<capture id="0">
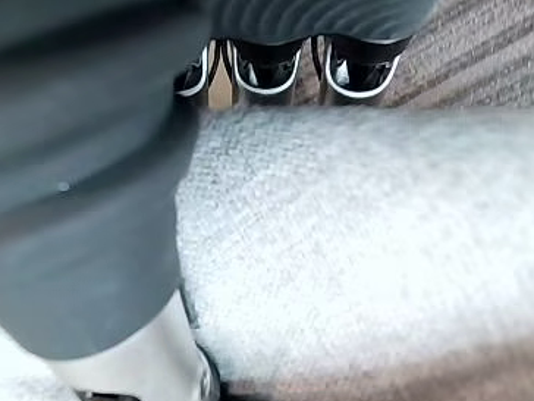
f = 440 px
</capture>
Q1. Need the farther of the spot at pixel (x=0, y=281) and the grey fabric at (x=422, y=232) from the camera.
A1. the grey fabric at (x=422, y=232)

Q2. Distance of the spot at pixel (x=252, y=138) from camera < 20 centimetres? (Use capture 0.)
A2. yes

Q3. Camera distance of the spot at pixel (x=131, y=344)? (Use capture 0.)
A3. 7.3 centimetres

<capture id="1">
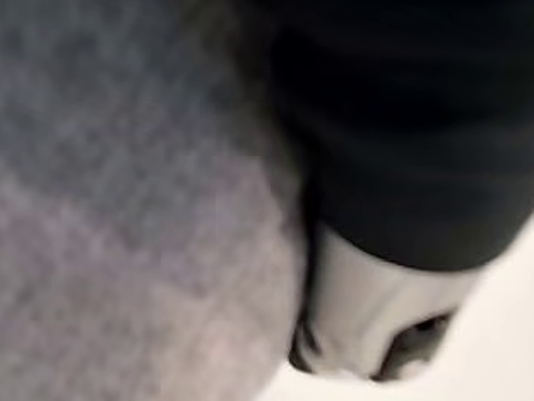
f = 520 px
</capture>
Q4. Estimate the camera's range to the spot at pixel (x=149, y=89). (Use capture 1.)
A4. 6.0 centimetres

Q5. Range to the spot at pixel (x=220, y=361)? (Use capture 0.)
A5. 8.5 centimetres

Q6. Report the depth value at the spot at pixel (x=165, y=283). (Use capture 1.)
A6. 6.7 centimetres

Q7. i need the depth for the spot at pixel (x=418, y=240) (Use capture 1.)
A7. 6.9 centimetres

